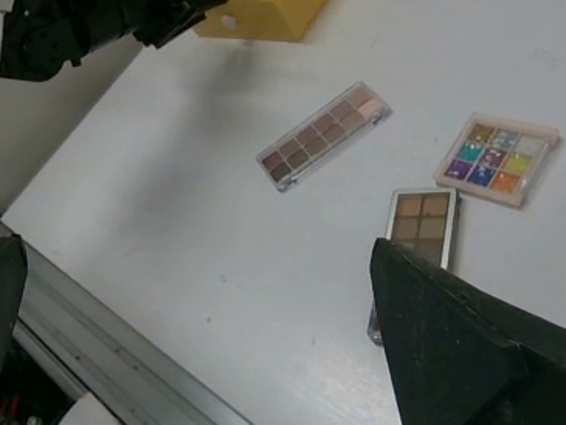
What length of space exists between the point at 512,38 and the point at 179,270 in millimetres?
375

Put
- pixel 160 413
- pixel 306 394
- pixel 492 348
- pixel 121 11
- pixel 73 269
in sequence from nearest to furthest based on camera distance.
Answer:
pixel 492 348
pixel 306 394
pixel 160 413
pixel 121 11
pixel 73 269

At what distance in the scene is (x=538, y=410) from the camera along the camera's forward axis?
7.7cm

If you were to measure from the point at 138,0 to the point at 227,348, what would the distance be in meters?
0.35

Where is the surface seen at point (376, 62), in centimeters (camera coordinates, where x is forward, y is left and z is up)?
(62.3, -9.3, 15.2)

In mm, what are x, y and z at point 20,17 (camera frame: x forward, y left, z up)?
(498, 227, 169)

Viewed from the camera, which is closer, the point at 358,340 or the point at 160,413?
the point at 358,340

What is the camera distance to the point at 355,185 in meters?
0.55

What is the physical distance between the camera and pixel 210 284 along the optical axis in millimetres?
559

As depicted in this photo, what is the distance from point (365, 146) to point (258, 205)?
114 millimetres

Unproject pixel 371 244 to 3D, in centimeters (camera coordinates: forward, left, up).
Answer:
(50.7, -7.0, -2.5)

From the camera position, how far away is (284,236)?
0.55 metres

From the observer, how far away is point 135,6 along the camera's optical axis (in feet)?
1.93

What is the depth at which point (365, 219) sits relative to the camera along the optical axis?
523 millimetres

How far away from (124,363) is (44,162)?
1.380 ft

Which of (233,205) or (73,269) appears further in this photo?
(73,269)

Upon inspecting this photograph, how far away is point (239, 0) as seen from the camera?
686 millimetres

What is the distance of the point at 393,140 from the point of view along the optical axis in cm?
55.7

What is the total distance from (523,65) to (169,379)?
0.41m

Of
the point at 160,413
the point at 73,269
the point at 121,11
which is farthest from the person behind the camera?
the point at 73,269

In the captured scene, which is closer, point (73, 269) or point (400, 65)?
point (400, 65)

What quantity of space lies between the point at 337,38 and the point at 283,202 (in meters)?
0.22

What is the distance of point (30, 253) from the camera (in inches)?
28.09
